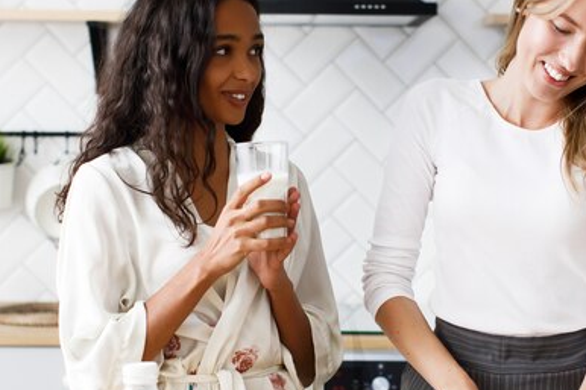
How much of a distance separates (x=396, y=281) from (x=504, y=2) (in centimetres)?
181

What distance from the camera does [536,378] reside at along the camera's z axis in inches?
78.8

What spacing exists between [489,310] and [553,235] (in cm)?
16

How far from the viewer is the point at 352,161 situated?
3.66m

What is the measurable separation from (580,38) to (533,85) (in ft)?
0.43

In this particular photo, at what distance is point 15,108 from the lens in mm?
3679

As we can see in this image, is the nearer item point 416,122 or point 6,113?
point 416,122

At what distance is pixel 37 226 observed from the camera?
3.66 m

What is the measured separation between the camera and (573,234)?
1980 millimetres

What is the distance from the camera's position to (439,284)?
2089 millimetres

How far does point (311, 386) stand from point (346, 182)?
1.71 m

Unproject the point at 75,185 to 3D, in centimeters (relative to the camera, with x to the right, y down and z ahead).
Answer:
(-32, -1, 185)

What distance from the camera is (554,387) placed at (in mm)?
2008

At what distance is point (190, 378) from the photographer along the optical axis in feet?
6.05

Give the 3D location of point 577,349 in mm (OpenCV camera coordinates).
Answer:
(470, 256, 2025)

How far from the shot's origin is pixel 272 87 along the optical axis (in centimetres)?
364

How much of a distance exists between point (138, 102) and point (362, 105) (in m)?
1.79

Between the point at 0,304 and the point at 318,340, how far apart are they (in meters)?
1.87

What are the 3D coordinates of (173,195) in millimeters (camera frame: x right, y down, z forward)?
(-177, 0, 1863)

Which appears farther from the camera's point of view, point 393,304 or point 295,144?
point 295,144
